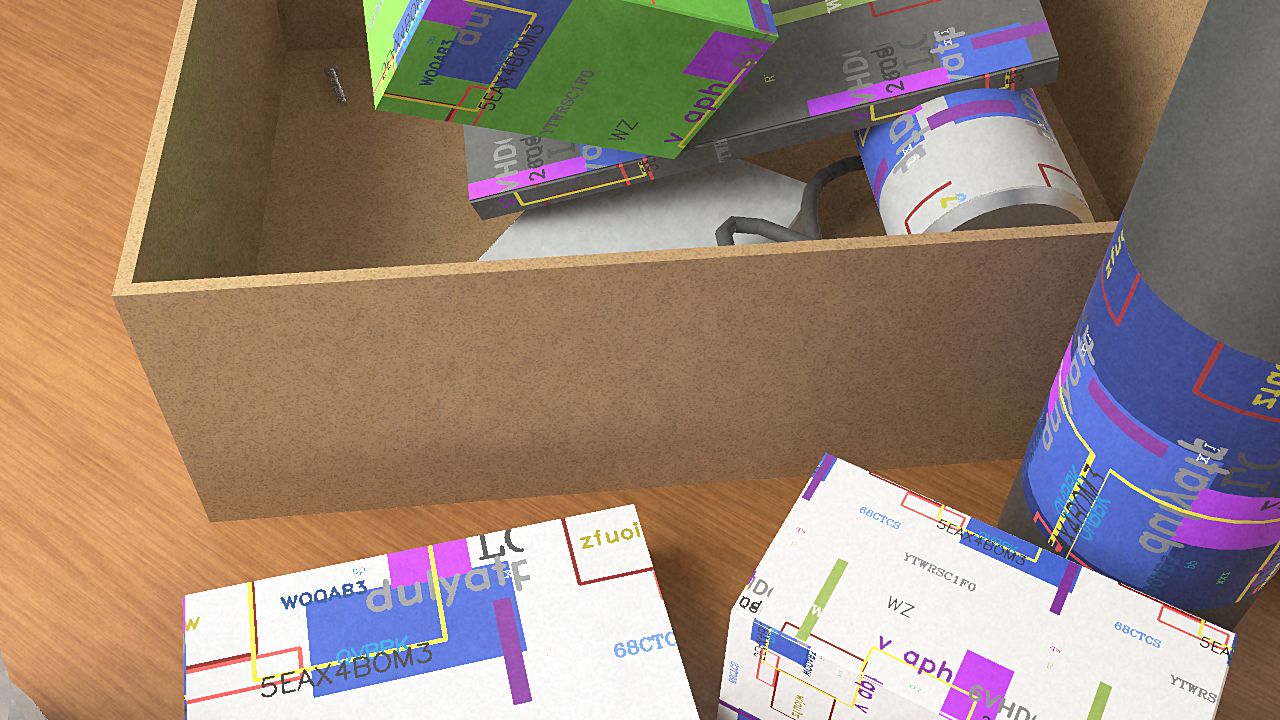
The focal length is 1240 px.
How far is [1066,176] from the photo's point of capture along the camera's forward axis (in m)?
0.464

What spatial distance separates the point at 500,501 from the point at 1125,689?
229mm

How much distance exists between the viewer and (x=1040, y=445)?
0.410 m

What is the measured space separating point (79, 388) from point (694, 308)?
10.48 inches

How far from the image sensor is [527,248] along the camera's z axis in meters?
0.520

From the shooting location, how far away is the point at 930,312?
417 millimetres

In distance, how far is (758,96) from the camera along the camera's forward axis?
1.625 feet

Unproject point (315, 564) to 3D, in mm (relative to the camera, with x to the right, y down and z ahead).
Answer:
(-118, 74, 451)

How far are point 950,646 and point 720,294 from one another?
0.129m

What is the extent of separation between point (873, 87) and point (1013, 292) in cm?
11.5

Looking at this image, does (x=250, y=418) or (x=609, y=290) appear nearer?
(x=609, y=290)

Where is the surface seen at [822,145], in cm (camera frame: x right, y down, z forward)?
(8.9, -10.5, 60.9)

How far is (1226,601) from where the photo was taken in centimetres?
39.6

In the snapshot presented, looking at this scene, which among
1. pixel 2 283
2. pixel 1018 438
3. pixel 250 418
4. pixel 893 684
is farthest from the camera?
pixel 2 283

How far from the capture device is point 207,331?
15.27 inches

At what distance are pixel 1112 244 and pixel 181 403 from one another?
0.296m

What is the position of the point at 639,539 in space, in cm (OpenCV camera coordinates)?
(0.0, 6.2, 42.8)

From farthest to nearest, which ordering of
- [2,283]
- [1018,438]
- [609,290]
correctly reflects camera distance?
[2,283]
[1018,438]
[609,290]

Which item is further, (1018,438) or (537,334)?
(1018,438)

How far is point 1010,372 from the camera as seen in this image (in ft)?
1.462

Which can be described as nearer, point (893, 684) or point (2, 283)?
point (893, 684)

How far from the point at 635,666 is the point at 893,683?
90mm

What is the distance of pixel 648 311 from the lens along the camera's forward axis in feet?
1.319
